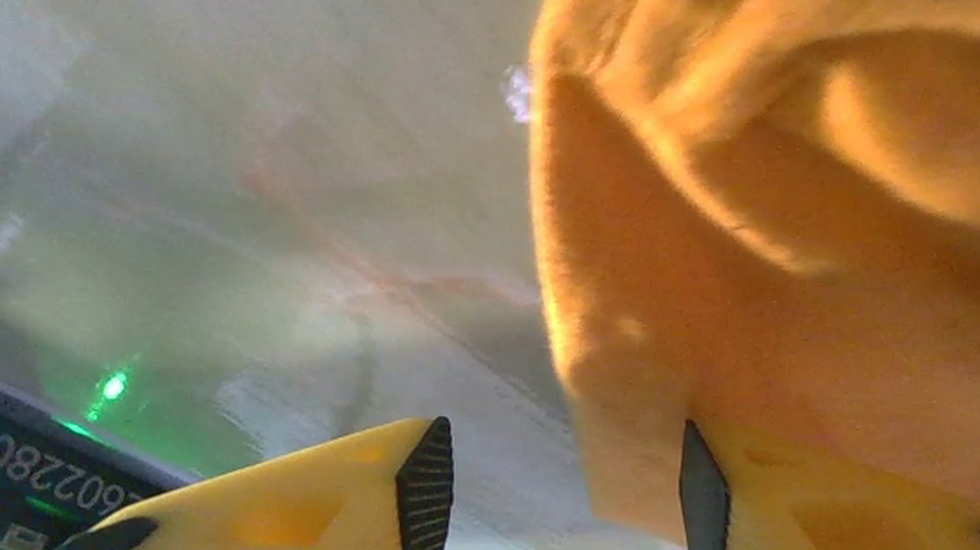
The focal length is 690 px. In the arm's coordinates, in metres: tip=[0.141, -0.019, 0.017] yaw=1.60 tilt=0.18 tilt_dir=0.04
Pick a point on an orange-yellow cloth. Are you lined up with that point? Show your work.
Orange-yellow cloth: pixel (827, 44)
Where the gripper would land: (564, 365)
Gap right in the picture ≈ 0.026 m
Gap up in the picture ≈ 0.052 m
Picture right, in the arm's axes = (cos(yaw), sin(yaw)) = (cos(1.60), sin(1.60)) = (-0.029, 1.000)
Picture up, in the arm's axes = (-sin(yaw), cos(yaw)) = (-1.000, -0.029)
Move = gap right * picture right + gap up * picture up = 0.026 * (-0.029, 1.000) + 0.052 * (-1.000, -0.029) = (-0.053, 0.024) m
Goal = tip + move = (0.141, -0.019) + (-0.053, 0.024) = (0.088, 0.005) m
Length of the move = sqrt((-0.053)^2 + 0.024^2) = 0.058 m
Lined up (within 0.02 m)? 0.058 >= 0.02, so no
